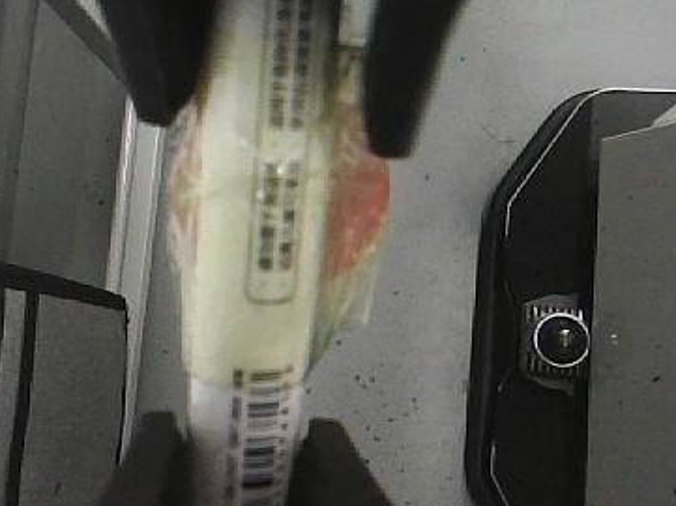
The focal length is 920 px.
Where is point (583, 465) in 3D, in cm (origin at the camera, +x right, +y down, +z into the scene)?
(22.3, 19.5, 88.9)

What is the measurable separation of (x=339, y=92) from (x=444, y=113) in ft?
3.24

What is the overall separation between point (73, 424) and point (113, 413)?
0.251ft

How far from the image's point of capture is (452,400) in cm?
102.3

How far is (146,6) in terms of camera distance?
0.09m

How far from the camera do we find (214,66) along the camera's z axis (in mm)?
100

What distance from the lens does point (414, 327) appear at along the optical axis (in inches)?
40.80

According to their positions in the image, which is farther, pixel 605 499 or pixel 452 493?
pixel 452 493

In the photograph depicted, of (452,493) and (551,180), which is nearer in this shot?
(551,180)

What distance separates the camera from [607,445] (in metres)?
0.80

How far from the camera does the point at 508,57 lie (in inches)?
42.45

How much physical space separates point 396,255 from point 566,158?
222 mm

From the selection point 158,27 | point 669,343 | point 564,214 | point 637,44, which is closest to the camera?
point 158,27

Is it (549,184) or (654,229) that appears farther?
(549,184)

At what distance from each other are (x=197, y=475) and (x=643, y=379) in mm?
685

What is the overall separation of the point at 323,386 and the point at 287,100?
94.9 cm

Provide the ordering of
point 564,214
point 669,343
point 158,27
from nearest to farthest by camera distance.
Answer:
1. point 158,27
2. point 669,343
3. point 564,214

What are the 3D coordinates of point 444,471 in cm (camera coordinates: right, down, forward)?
(11.2, 23.2, 101.4)

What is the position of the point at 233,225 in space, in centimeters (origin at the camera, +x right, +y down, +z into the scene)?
(-1.2, -0.3, 10.3)

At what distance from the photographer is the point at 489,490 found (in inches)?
37.26

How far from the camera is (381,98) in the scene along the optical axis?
9.7 cm

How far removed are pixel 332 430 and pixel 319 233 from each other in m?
0.03

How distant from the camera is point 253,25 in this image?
96mm
